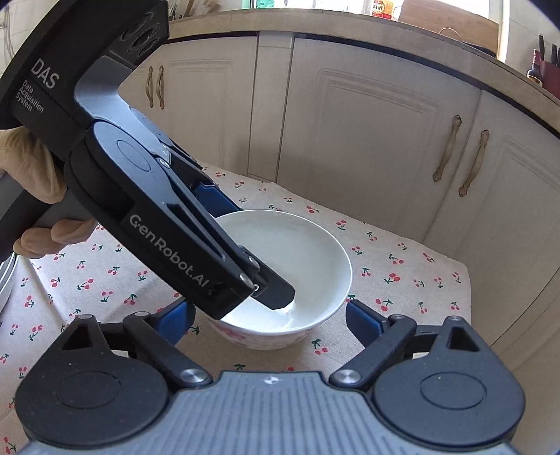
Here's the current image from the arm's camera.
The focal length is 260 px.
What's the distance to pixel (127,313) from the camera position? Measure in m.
0.180
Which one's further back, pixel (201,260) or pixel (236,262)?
pixel (236,262)
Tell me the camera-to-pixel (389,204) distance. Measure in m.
0.514
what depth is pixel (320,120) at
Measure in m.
0.494
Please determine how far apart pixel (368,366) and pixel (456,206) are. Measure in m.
0.514
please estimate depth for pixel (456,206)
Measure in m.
0.425
